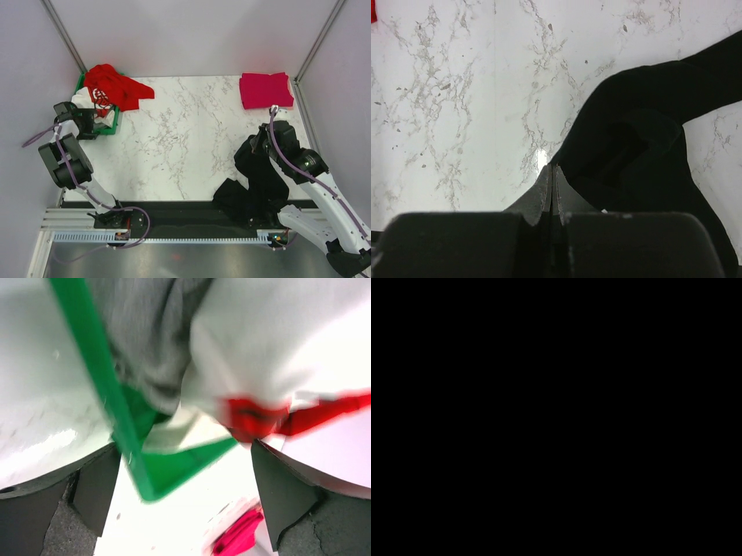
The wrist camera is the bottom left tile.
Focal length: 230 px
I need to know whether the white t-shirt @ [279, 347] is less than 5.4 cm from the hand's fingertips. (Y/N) N.
